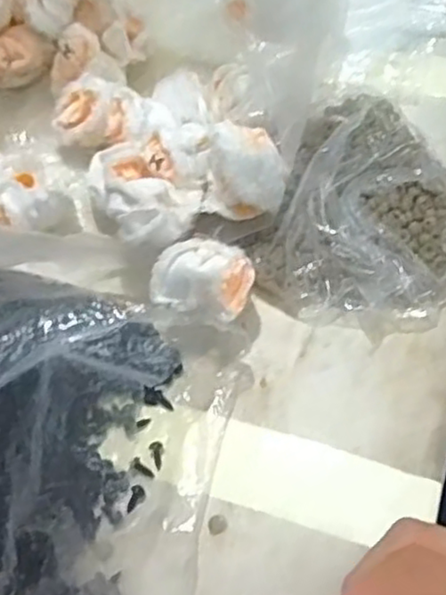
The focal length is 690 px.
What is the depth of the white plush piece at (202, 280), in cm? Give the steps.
Edges: (154, 264), (251, 289)
True span ≈ 5.8 cm
Apparent span = √((251 - 154)² + (289 - 264)²) = 100 px
Distance from the camera = focal length × true span / apparent span = 690 × 5.8 / 100 = 40.0 cm
